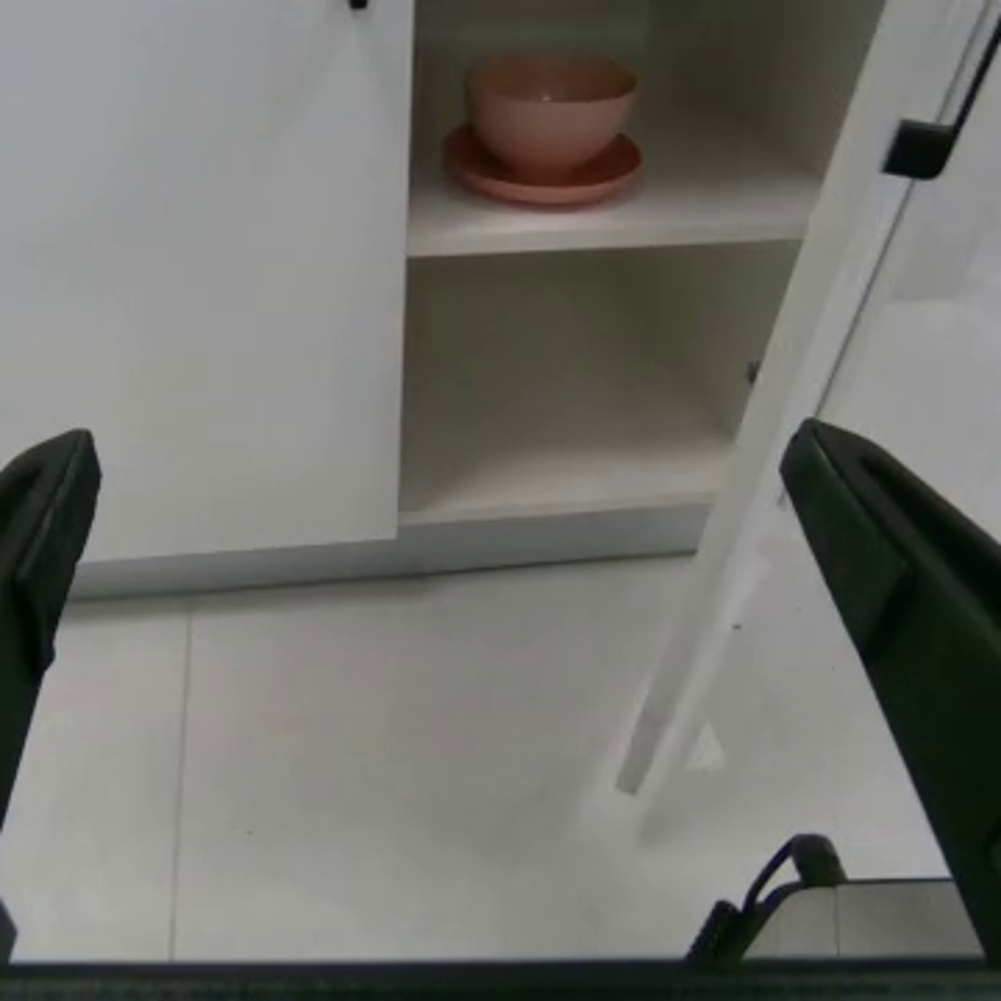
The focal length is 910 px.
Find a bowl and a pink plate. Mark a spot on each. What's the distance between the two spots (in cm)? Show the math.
Bowl: pixel (538, 126), depth ~ 72.3 cm
Pink plate: pixel (604, 176), depth ~ 75.1 cm
Gap across the image ~ 6.7 cm
Depth gap = 75.1 - 72.3 = 2.8 cm
Total distance = sqrt(gap across the image**2 + depth gap**2) = sqrt(6.7**2 + 2.8**2) = 7.3 cm
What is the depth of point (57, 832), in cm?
77.2
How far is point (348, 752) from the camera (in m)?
0.832
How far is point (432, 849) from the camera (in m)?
0.764
